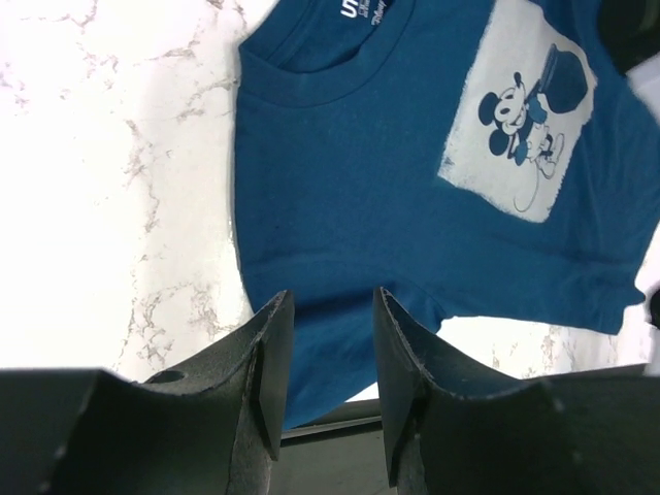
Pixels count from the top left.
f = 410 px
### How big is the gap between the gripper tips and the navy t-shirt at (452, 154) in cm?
25.3 centimeters

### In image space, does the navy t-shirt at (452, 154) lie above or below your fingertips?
above

